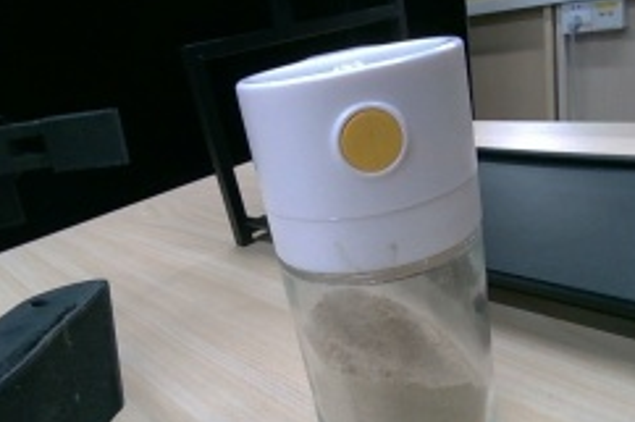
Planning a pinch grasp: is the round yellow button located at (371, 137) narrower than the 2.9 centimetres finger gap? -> yes
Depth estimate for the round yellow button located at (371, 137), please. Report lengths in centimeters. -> That's 14.8 centimetres.
